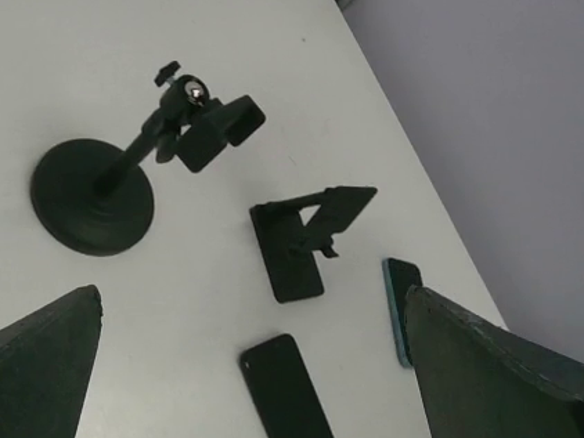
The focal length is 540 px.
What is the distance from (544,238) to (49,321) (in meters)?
0.853

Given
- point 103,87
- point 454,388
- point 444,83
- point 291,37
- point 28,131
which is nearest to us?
point 454,388

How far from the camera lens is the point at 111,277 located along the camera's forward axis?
462 millimetres

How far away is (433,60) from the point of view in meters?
0.891

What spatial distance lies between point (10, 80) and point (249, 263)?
0.939 feet

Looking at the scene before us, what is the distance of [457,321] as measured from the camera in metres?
0.113

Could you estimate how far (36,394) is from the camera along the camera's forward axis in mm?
102

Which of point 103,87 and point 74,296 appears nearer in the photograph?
point 74,296

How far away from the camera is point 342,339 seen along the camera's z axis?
615 mm

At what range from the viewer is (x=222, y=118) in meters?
0.357

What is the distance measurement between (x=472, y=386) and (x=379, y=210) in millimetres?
667

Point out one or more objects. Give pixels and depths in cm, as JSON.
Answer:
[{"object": "small clamp", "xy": [208, 130], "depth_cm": 35.0}]

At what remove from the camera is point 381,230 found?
0.747 meters

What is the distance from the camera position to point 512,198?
860 mm

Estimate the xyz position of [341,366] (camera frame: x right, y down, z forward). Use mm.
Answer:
(54, 163, 597)

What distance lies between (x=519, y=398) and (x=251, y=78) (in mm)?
649

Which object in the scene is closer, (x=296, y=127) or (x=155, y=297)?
(x=155, y=297)

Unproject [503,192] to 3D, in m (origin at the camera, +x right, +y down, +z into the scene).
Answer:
(0.328, -0.040, 0.868)
